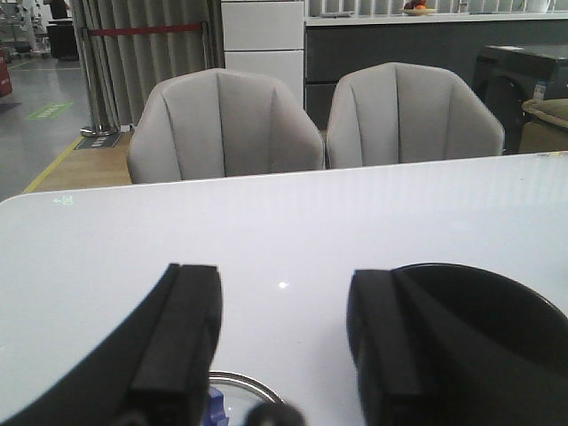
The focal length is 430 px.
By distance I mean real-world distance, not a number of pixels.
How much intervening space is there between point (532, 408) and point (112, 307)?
0.537m

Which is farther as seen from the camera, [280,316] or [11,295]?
[11,295]

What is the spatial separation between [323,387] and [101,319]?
27.0 cm

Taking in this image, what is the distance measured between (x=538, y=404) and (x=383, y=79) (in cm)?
124.3

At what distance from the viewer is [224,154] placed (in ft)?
3.885

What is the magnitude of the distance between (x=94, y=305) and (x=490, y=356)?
0.542m

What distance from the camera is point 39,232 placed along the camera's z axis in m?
0.698

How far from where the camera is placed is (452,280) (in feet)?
1.423

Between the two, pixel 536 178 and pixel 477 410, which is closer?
pixel 477 410

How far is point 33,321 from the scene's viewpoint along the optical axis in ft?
1.670

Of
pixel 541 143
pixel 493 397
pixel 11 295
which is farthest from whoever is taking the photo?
pixel 541 143

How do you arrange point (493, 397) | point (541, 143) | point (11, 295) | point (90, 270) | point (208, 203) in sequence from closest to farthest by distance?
point (493, 397), point (11, 295), point (90, 270), point (208, 203), point (541, 143)

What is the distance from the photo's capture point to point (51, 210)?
0.767 metres

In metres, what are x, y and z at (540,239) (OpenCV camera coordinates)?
(0.382, 0.069, 0.658)

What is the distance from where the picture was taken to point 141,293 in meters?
0.555

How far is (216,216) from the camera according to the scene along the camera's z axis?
74.7cm

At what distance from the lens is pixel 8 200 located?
2.653ft

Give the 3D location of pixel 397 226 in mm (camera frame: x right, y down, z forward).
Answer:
(181, 54, 700)

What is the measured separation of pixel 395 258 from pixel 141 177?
0.655 meters

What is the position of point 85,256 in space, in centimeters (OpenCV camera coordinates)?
(-28.9, 9.2, 63.6)

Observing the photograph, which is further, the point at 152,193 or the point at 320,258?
the point at 152,193

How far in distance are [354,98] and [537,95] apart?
45.08 inches

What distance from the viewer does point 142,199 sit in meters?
0.812
